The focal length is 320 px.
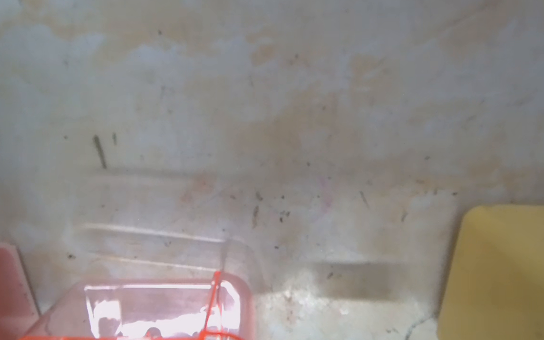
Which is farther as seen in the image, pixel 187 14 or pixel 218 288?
pixel 218 288

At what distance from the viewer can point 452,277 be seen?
0.338 feet

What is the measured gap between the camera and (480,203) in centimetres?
10.0

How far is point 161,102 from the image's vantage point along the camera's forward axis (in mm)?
95

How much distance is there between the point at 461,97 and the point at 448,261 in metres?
0.049

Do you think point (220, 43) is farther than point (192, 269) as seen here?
No

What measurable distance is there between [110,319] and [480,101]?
0.140m

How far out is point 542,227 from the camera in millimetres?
85

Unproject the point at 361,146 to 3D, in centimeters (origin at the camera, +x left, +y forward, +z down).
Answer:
(-2.6, 9.6, -0.6)

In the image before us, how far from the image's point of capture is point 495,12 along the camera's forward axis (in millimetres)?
84

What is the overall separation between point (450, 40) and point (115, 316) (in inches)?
5.43

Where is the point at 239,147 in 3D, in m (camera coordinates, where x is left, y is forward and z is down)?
(0.010, 0.098, -0.006)

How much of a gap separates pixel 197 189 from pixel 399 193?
64 millimetres

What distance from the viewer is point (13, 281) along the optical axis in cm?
11.3

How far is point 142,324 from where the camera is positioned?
0.386 feet

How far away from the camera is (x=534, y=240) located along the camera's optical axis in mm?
79

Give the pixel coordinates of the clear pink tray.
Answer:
[152, 319]
